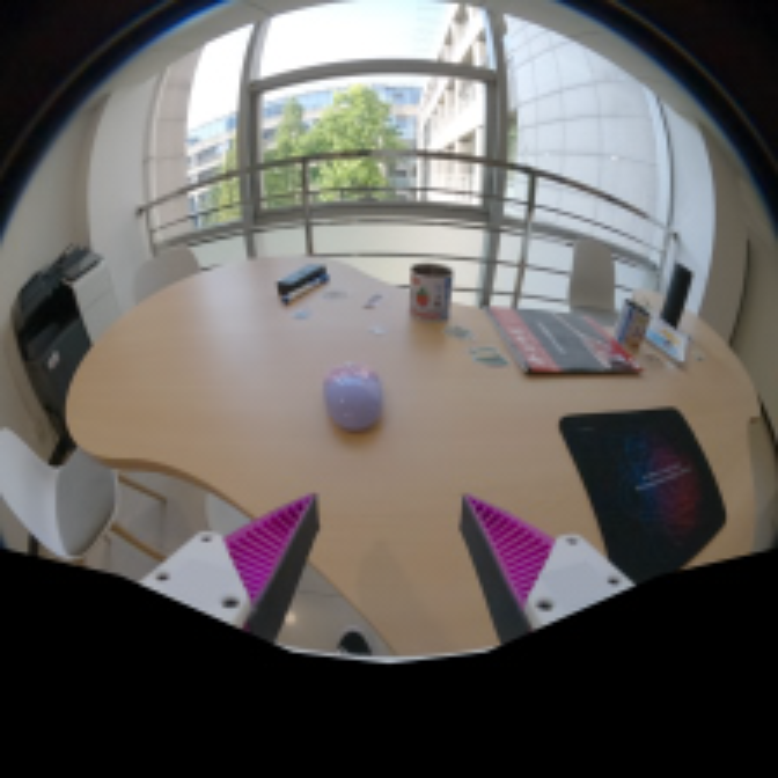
Of the two, the light wooden table at [244, 401] and the mug at [432, 290], the one nearest the camera is the light wooden table.
Of the two, the pale lavender mouse at [356, 397] and the notebook at [550, 338], the one nearest the camera is the pale lavender mouse.
Measured point to point, the light wooden table at [244, 401] and the notebook at [550, 338] are forty-nine centimetres apart.
The pale lavender mouse at [356, 397] measures six centimetres across.
